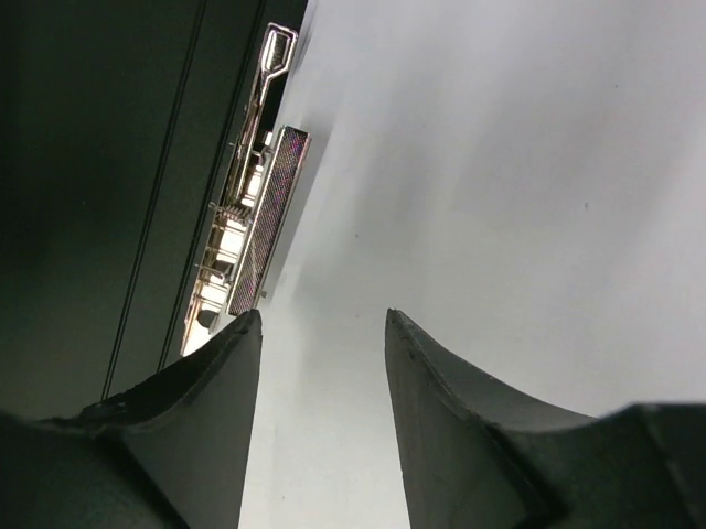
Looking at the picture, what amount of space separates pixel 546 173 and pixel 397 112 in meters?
0.06

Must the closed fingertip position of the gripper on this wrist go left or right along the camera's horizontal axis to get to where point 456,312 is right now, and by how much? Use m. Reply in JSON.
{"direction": "right", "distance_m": 0.050}

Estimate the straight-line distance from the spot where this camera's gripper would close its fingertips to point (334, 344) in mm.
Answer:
47

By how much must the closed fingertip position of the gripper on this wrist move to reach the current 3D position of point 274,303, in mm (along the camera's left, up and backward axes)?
(22, 2, -41)

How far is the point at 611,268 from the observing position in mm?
186

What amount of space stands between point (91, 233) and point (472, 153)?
0.496ft

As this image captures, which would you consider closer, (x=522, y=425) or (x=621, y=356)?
(x=522, y=425)

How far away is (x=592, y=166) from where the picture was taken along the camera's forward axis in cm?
17.7

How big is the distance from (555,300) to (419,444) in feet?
0.38

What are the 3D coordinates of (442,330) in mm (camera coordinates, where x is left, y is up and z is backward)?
(-35, -26, -192)

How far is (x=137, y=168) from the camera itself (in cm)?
17.8

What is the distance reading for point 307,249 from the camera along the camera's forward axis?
185 mm

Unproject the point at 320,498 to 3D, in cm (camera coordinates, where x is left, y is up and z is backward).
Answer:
(1.5, -10.4, -21.0)

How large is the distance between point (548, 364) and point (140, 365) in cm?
16.9

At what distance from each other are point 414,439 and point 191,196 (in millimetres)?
127

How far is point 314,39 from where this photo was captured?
168mm

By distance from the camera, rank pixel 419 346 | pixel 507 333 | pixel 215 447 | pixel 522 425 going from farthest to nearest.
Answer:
pixel 507 333 → pixel 419 346 → pixel 215 447 → pixel 522 425

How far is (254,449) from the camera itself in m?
0.20

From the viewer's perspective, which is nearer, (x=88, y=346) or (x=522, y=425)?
(x=522, y=425)

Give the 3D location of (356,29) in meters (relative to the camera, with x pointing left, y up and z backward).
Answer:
(-0.001, 0.083, -0.167)

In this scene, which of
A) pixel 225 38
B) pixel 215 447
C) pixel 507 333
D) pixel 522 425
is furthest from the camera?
pixel 507 333

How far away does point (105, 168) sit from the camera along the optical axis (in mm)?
179

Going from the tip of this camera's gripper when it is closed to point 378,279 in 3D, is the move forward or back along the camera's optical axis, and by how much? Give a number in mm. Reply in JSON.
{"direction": "forward", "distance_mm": 38}

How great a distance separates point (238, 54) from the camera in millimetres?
169

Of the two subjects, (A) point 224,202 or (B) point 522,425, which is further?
(A) point 224,202

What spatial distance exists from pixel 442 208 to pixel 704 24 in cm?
10.5

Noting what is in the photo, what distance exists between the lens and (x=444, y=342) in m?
0.19
